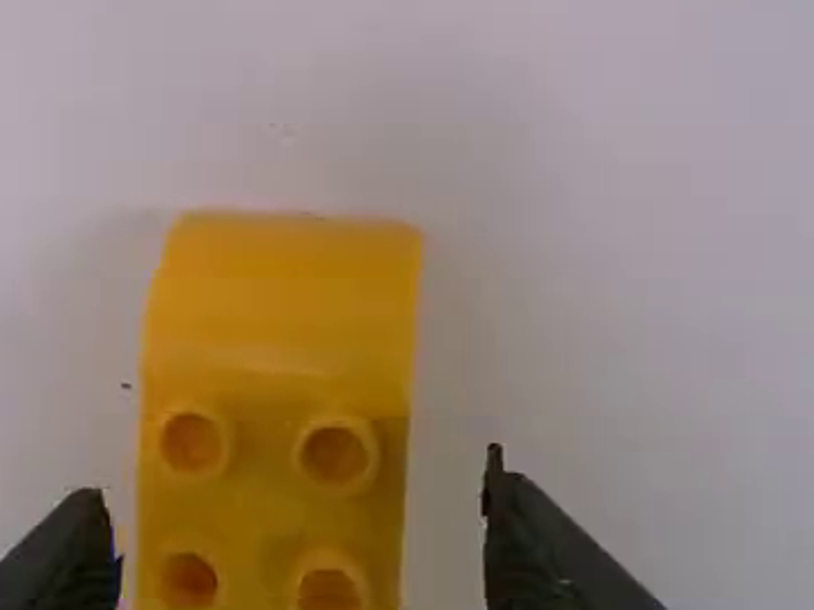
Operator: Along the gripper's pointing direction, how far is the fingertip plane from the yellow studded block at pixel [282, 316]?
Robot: 1.4 centimeters
